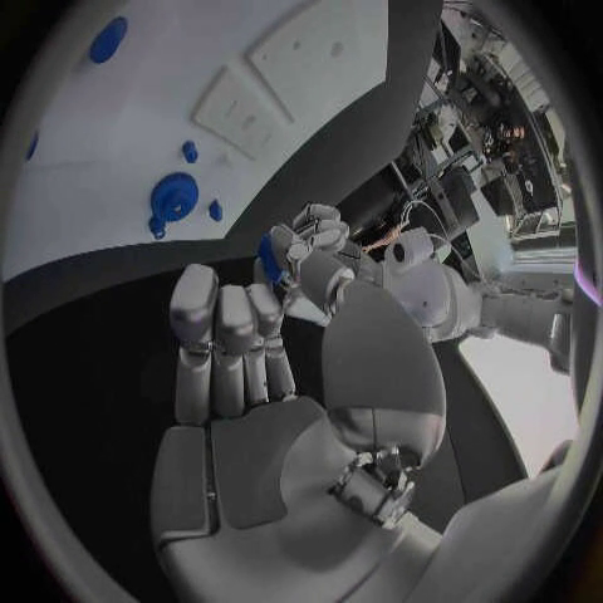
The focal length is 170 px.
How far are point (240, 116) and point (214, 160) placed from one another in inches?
2.25

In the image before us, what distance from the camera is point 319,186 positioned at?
1.359ft

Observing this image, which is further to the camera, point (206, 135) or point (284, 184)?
point (284, 184)

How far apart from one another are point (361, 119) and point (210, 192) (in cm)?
28.7

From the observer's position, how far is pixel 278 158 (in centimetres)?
23.3

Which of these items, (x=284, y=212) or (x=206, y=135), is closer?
(x=206, y=135)

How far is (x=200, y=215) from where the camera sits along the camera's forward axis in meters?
0.231

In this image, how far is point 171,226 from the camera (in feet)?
0.665

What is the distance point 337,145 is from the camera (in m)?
0.281

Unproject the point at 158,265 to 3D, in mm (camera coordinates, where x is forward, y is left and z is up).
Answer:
(257, 261, 53)

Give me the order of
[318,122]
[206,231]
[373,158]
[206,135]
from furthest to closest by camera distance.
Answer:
[373,158] → [206,231] → [318,122] → [206,135]

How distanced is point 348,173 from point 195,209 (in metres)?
0.424

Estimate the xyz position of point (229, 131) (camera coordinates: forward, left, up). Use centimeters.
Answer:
(13.7, 7.1, 14.4)

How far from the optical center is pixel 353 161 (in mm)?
376

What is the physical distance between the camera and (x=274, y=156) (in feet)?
0.723

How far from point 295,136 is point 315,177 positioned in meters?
0.171

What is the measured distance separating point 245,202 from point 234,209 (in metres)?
0.023

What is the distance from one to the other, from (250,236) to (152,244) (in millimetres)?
267

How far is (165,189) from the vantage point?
0.136 metres

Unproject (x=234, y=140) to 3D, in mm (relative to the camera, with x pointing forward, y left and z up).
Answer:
(151, 70, 146)

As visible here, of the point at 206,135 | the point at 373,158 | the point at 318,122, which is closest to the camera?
the point at 206,135

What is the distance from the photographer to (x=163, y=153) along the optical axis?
0.112 meters

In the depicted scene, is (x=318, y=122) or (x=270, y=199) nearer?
(x=318, y=122)
